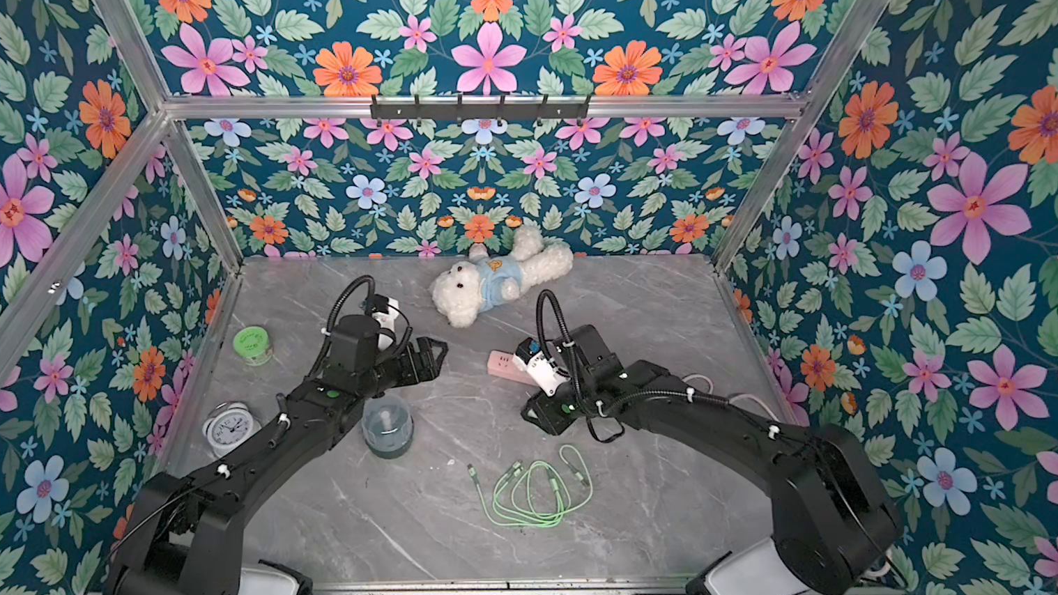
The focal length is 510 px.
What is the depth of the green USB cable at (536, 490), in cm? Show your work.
Actual size ≈ 20.0 cm
Edges: (478, 502), (594, 479)
Size in pixels = √((594 - 478)² + (502 - 479)²) = 118 px
Depth = focal length × actual size / size in pixels = 510 × 20.0 / 118 = 86.4 cm
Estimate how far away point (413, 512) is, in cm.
86.1
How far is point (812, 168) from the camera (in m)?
0.97
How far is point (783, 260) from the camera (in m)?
1.05
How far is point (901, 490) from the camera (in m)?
0.79
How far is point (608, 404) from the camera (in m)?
0.64
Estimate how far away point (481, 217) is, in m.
1.17
